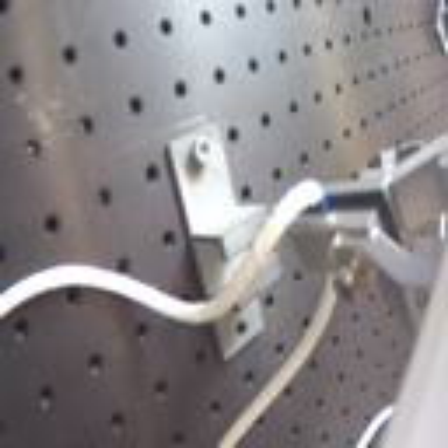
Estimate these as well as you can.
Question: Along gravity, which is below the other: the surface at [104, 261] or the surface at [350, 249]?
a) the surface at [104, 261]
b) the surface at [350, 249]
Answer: a)

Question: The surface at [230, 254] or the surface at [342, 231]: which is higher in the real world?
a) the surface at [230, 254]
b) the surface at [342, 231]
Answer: b)

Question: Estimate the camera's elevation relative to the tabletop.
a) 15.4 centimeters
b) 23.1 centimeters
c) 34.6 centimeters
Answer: a)

